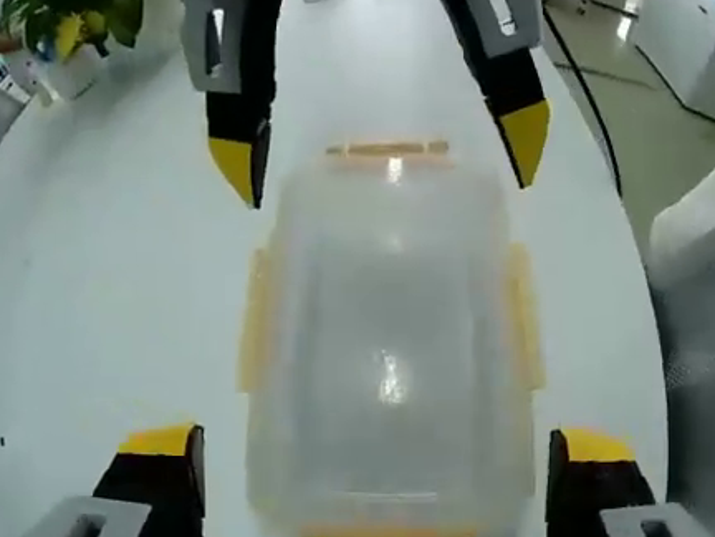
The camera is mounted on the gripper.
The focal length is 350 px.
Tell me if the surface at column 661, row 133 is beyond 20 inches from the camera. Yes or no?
Yes
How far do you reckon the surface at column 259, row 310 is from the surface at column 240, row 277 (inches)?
~1.1 inches
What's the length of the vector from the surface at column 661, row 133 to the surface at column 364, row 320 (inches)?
~84.2 inches
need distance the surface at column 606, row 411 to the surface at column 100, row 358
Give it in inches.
~14.1 inches
